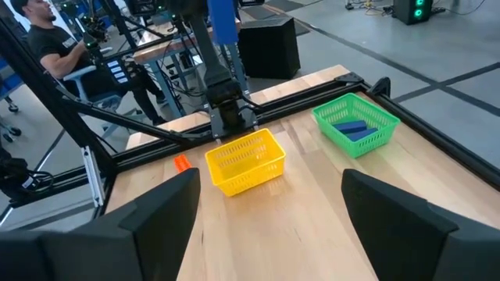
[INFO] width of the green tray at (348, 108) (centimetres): 16.1
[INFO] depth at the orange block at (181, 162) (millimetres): 629
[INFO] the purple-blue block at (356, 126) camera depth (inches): 22.0
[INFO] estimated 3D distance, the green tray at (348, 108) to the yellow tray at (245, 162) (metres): 0.282
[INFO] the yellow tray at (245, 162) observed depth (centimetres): 58.6
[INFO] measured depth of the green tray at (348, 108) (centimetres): 61.6
